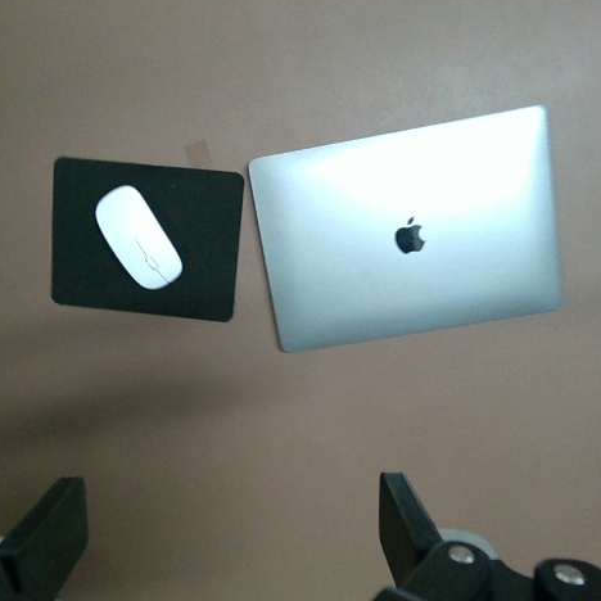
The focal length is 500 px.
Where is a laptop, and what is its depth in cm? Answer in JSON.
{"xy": [421, 229], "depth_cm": 51.8}
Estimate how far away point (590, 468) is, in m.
0.562
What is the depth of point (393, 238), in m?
0.521
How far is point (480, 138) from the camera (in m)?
0.500
